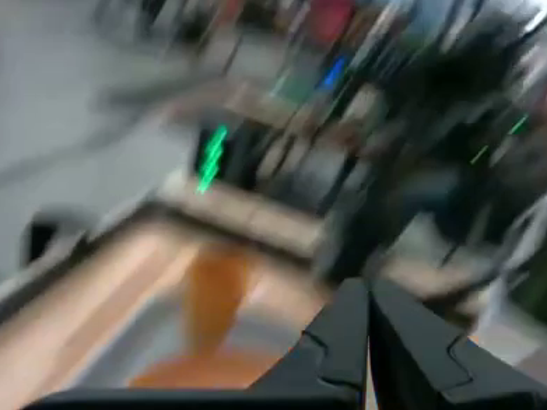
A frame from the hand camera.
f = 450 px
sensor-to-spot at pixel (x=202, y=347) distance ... 0.6 meters.
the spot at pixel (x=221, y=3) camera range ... 5.1 meters.
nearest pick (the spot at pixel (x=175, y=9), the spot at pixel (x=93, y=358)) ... The spot at pixel (x=93, y=358).
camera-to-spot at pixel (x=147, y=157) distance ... 3.3 meters.
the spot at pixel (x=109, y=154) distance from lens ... 3.2 meters.
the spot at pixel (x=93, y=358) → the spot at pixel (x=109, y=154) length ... 2.9 meters.
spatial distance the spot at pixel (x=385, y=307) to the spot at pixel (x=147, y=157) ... 3.4 meters.
